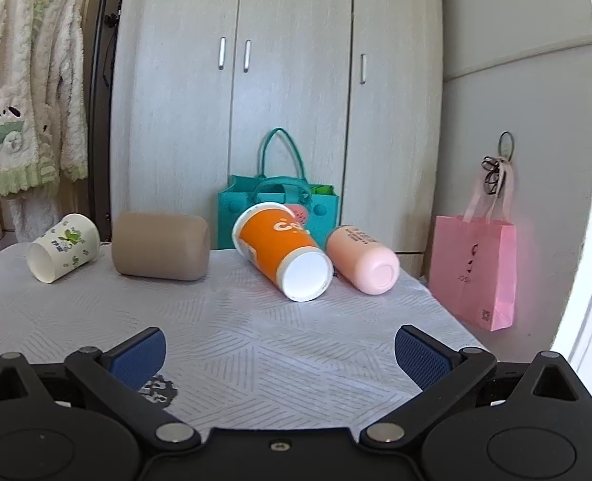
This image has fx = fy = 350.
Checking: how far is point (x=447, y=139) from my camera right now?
112.1cm
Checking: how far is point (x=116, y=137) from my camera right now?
88.8cm
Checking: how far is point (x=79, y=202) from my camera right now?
104.2cm
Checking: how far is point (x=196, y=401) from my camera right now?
20.7cm
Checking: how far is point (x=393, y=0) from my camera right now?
95.0cm
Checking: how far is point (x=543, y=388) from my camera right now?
7.1cm
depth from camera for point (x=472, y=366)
7.8cm
